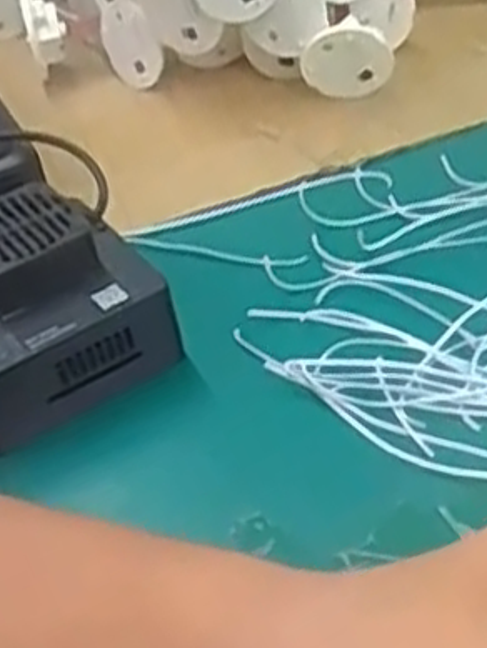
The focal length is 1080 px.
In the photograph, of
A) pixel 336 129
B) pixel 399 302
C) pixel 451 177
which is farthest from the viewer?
pixel 336 129

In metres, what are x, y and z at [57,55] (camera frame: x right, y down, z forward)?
(-0.088, -0.126, 0.534)

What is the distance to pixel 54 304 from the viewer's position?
1.148ft

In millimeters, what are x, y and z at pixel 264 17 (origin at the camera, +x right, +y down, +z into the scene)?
(9, -130, 478)

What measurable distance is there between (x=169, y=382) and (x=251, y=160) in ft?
0.431

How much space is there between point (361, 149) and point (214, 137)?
0.068 metres

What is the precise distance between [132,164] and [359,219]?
0.399ft

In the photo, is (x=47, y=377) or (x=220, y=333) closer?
(x=47, y=377)

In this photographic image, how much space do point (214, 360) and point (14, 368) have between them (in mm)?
71

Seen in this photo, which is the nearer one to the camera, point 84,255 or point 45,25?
point 84,255

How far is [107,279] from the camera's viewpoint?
0.354m

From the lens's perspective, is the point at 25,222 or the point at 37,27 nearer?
the point at 25,222

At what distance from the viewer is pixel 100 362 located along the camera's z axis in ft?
1.151

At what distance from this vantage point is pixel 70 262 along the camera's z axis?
0.356 metres

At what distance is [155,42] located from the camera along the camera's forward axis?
501 millimetres

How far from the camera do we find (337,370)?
35.0 centimetres

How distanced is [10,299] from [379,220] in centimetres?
14.6

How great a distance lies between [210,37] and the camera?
0.484 meters

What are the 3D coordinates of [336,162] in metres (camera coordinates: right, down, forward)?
(0.038, -0.066, 0.449)

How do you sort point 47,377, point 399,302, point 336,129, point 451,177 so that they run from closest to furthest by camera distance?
point 47,377 < point 399,302 < point 451,177 < point 336,129

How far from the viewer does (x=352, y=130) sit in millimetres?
473

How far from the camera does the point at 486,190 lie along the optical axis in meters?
0.419

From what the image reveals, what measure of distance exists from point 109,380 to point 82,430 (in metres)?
0.019
